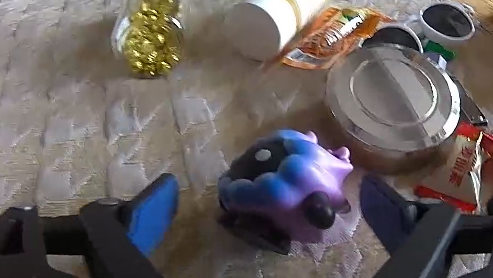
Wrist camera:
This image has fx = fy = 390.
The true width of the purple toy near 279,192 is 5.0 cm.
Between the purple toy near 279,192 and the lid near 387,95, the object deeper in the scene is the lid.
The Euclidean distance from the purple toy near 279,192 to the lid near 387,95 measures 9.7 cm.
